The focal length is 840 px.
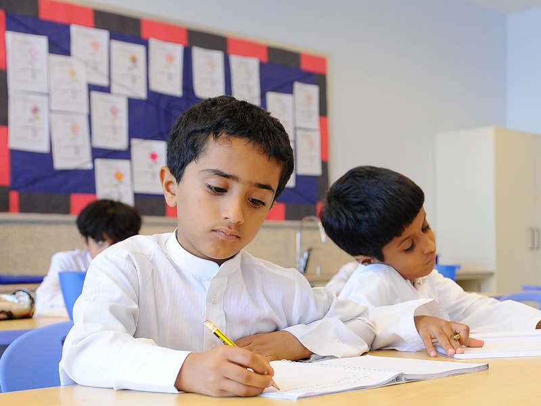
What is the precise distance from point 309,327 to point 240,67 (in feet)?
12.8

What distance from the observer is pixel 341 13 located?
17.9 ft

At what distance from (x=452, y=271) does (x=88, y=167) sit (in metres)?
2.06

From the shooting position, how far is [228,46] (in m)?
4.90

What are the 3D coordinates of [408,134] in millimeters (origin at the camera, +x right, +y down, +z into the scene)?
(955, -473, 5758)

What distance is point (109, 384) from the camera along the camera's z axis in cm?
91

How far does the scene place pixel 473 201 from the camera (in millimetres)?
5560

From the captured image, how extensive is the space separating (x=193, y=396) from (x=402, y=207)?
2.65 ft

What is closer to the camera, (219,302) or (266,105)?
(219,302)

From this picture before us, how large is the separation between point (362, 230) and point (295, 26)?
12.5 ft

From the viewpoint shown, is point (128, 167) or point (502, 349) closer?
point (502, 349)

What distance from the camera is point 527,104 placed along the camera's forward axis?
21.0 feet

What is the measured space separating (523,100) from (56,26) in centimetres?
371

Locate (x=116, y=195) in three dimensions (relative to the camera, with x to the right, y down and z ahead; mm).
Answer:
(-759, -36, 4434)

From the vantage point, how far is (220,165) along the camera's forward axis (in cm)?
110

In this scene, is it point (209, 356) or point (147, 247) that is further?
point (147, 247)

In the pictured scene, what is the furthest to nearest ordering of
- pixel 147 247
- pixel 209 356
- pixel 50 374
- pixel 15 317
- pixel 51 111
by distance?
pixel 51 111 → pixel 15 317 → pixel 50 374 → pixel 147 247 → pixel 209 356

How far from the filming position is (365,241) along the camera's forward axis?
161 centimetres

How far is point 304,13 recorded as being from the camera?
5.28m

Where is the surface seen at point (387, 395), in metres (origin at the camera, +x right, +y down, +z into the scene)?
(0.11, 0.19, 0.80)

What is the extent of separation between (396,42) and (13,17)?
2.57 m

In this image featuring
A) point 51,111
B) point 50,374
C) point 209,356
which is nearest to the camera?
point 209,356

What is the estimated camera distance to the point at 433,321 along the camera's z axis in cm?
119
